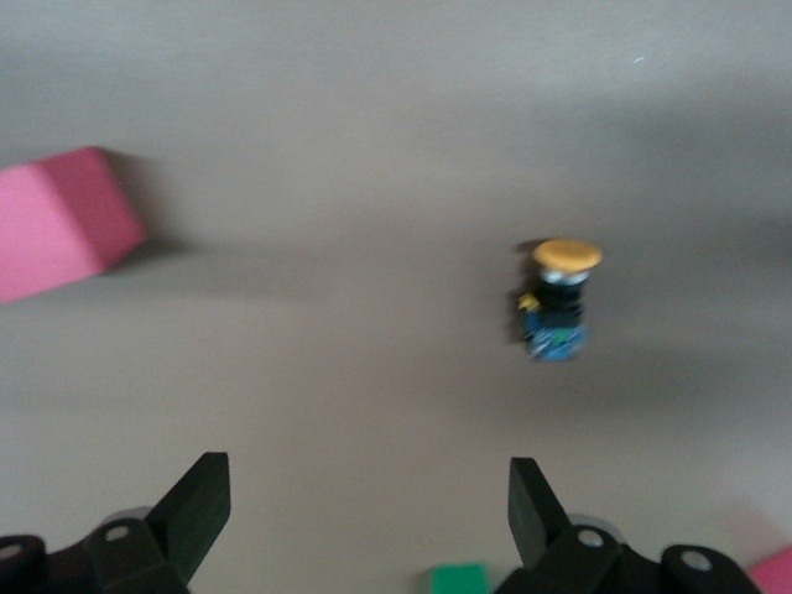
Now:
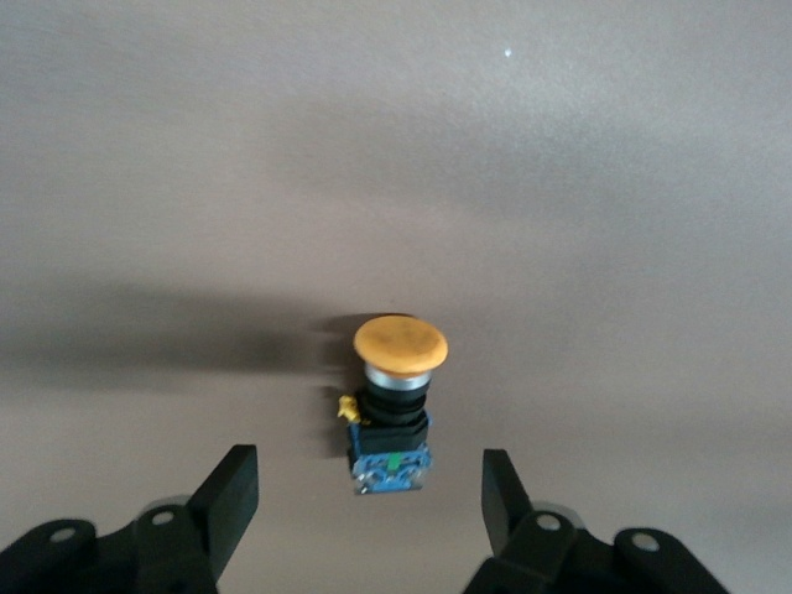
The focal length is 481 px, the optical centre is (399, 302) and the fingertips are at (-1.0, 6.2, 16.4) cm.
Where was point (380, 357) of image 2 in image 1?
[555, 261]
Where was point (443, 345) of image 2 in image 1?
[597, 254]
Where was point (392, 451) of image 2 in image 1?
[557, 330]
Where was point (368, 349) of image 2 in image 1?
[547, 257]
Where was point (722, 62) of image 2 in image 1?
out of view
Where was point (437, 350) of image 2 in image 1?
[592, 257]
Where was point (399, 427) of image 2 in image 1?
[563, 312]
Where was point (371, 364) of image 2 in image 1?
[549, 266]
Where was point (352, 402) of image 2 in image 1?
[531, 297]
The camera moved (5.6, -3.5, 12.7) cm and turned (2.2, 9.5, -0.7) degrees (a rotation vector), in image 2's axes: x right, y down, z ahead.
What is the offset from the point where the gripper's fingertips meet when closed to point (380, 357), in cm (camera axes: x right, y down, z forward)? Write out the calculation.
In image 1: (555, 261)
Lens distortion: small
Without the rotation = (555, 261) rotated by (-2.2, -9.5, 0.7) degrees = (471, 282)
Parallax in x = 471 - 380 = 91 px
Pixels from centre = 471 - 399 = 72 px
Depth = (focal length * move right - pixels from centre * move ahead) / parallax = (481 * 5.6 - 72 * 12.7) / 91 = (2693.6 - 914.4) / 91 = 1779.2 / 91 = 19.6 cm
Right of the camera = (x - centre x) * depth / focal length = (380 - 399) * 19.6 / 481 = -0.8 cm
Down from the camera = (y - centre y) * depth / focal length = (357 - 302) * 19.6 / 481 = 2.2 cm
Offset = (right, down, depth) - fingertips = (-0.8, 2.2, 19.6) - (-1.0, 6.2, 16.4) = (0.2, -4.0, 3.2) cm
Between the fingers? no
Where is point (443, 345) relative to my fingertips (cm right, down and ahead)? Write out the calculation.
In image 1: (597, 254)
Lens distortion: small
Without the rotation = (597, 254) rotated by (-2.2, -9.5, 0.7) degrees = (509, 276)
Parallax in y = 276 - 345 = -69 px
Pixels from centre = 276 - 302 = -26 px
Depth = (focal length * move down - pixels from centre * move ahead) / parallax = (481 * (-3.5) - (-26) * 12.7) / (-69) = (-1683.5 - (-330.2)) / (-69) = -1353.3 / (-69) = 19.6 cm
Right of the camera = (x - centre x) * depth / focal length = (443 - 399) * 19.6 / 481 = 1.8 cm
Down from the camera = (y - centre y) * depth / focal length = (345 - 302) * 19.6 / 481 = 1.8 cm
Offset = (right, down, depth) - fingertips = (1.8, 1.8, 19.6) - (-1.0, 6.2, 16.4) = (2.8, -4.4, 3.2) cm
Between the fingers? no
